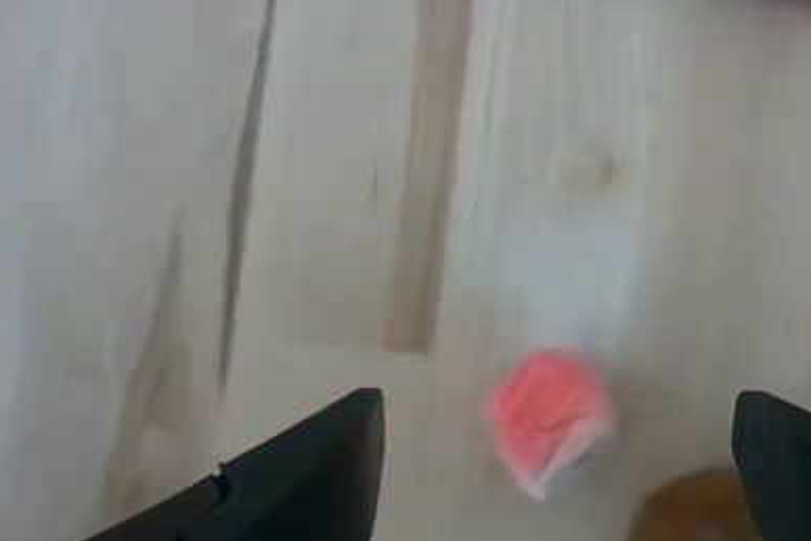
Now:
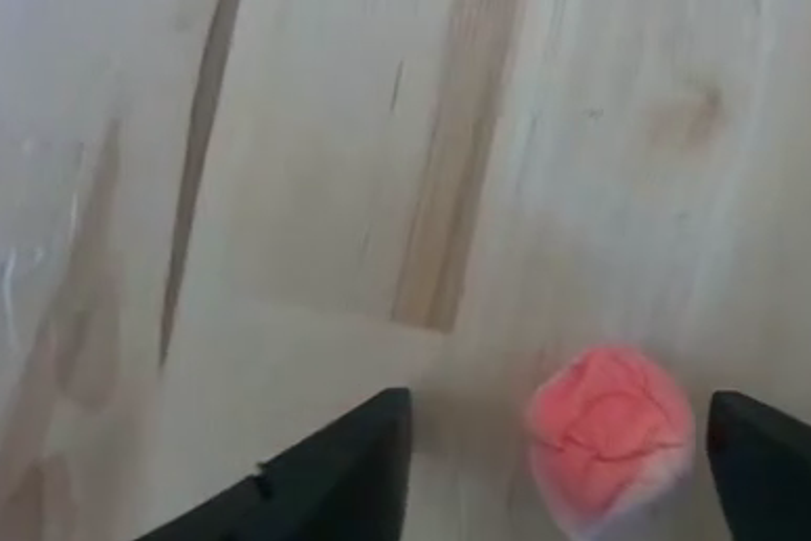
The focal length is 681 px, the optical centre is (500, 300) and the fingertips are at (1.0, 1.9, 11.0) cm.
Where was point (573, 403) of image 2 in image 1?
[522, 393]
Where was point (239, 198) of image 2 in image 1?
[269, 274]
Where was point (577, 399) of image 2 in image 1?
[521, 390]
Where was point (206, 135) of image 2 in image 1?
[242, 232]
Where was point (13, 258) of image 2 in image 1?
[111, 332]
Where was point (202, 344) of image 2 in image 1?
[250, 380]
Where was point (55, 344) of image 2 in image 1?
[144, 390]
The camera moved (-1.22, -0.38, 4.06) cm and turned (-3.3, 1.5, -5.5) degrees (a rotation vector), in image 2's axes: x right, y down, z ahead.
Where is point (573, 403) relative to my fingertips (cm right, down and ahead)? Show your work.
Same point in image 1: (522, 393)
Lens distortion: small
With the camera's turn undone = (522, 393) rotated by (3.3, -1.5, 5.5) degrees = (497, 354)
Shift in x = 497 − 573 = -76 px
Pixels from centre = 497 − 500 = -3 px
Depth = (focal length × move right − pixels from centre × move ahead) ÷ shift = (681 × (-1.22) − (-3) × 4.06) ÷ (-76) = (-830.82 − (-12.18)) ÷ (-76) = -818.64 ÷ (-76) = 10.8 cm
Right of the camera = (x − centre x) × depth ÷ focal length = (573 − 500) × 10.8 ÷ 681 = 1.2 cm
Down from the camera = (y − centre y) × depth ÷ focal length = (403 − 300) × 10.8 ÷ 681 = 1.6 cm
From the fingertips = (right, down, depth) − fingertips = (1.2, 1.6, 10.8) − (1.0, 1.9, 11.0) = (0.2, -0.3, -0.2) cm
Is that point where the fingertips would close? yes
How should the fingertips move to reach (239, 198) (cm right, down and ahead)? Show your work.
Same point in image 1: (269, 274)
Lens distortion: small, but the point shifts too little to triangulate reliably
Estimated depth ≈ 11.4 cm
Right of the camera = (x − centre x) × depth ÷ focal length = (239 − 500) × 11.4 ÷ 681 = -4.4 cm
Down from the camera = (y − centre y) × depth ÷ focal length = (198 − 300) × 11.4 ÷ 681 = -1.7 cm
From the fingertips = (right, down, depth) − fingertips = (-4.4, -1.7, 11.4) − (1.0, 1.9, 11.0) = (-5.4, -3.6, 0.4) cm
Is that point where the fingertips would close? no
